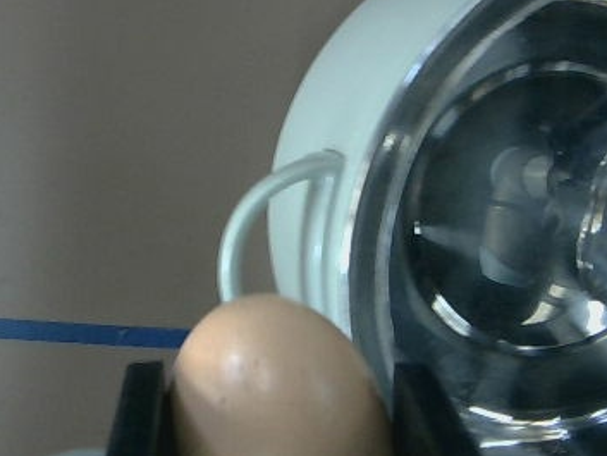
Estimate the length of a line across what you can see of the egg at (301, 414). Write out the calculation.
Physical span ~ 4.0 cm
Edges: (172, 414), (386, 414)
Span in the image = 386 - 172 = 214 px
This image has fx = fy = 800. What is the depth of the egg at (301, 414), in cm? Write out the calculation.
Distance = focal length * physical span / span in the image = 800 * 4.0 / 214 = 15.0 cm
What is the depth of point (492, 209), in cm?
36.6
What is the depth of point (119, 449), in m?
0.124
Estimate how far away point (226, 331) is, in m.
0.156
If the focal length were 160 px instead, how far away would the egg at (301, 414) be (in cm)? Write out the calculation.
Distance = focal length * physical span / span in the image = 160 * 4.0 / 214 = 3.0 cm
